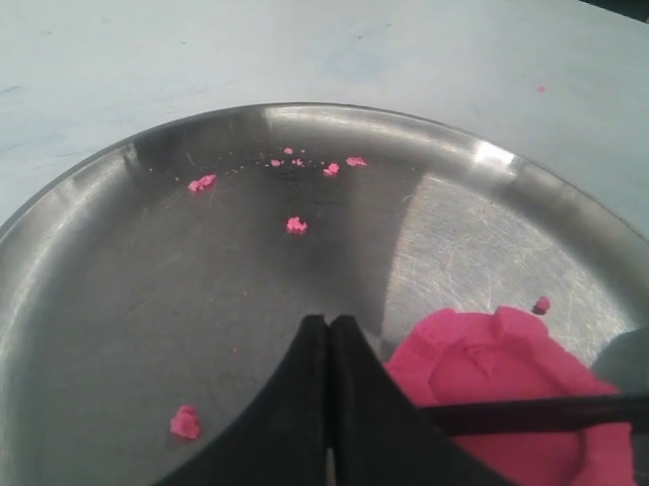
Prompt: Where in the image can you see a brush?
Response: no brush in this image

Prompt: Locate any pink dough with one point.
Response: (496,381)

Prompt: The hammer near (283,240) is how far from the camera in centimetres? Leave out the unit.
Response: hammer not found

